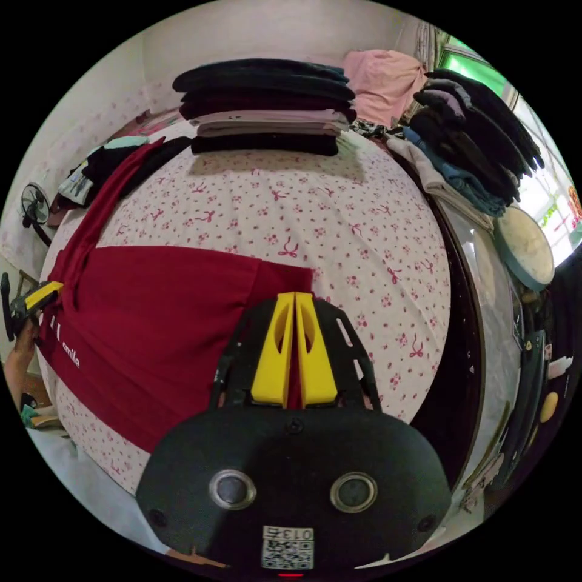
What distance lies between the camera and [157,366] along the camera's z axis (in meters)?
0.129

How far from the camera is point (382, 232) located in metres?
0.222

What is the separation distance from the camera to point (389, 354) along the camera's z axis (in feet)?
0.539

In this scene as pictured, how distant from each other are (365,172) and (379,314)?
30.0 cm

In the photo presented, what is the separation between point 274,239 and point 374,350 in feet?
0.566

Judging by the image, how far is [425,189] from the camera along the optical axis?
0.832 ft

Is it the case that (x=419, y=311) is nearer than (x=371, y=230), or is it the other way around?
(x=419, y=311)

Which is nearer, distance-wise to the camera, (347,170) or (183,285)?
(183,285)

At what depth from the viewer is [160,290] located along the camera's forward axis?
0.157 meters

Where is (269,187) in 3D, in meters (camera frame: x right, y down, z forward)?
(-0.036, -0.170, 0.234)

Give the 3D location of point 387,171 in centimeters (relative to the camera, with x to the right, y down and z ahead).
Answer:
(22.2, -29.0, 29.8)

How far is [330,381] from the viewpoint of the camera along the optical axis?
6.3cm

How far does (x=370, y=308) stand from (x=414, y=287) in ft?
0.274

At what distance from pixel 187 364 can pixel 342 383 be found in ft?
0.464

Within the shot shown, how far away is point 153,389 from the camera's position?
0.121 metres

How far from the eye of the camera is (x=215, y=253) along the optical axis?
0.577 ft

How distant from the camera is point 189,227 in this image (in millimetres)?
198

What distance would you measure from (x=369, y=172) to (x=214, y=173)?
31.1 cm

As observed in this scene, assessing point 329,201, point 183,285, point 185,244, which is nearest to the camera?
point 183,285

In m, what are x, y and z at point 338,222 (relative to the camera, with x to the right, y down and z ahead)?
(0.065, -0.102, 0.219)

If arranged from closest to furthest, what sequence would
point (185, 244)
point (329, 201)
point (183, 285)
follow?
1. point (183, 285)
2. point (185, 244)
3. point (329, 201)

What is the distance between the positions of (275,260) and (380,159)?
417 millimetres
